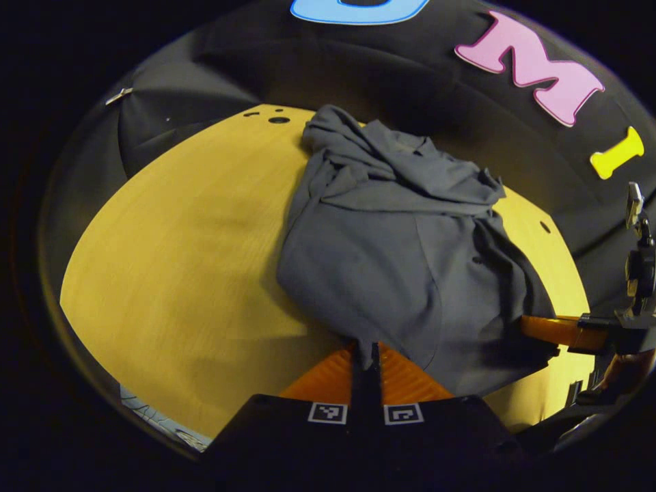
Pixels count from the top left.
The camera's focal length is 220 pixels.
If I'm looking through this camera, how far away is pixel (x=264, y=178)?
around 292 mm
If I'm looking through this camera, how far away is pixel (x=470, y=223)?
around 283 mm
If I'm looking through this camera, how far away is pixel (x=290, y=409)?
around 61 mm
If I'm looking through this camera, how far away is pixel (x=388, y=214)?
around 269 mm
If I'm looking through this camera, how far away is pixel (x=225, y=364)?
around 140 mm
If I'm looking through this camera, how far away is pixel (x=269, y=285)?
around 194 mm
